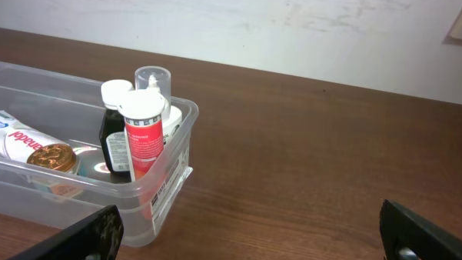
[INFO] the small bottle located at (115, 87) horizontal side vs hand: left
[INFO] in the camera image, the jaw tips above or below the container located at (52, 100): below
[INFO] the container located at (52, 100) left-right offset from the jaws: 23.6 centimetres to the left
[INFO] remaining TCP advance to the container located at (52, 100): 22.0 centimetres
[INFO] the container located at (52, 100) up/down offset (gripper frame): 2.6 centimetres down
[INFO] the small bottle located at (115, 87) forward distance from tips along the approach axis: 17.0 centimetres
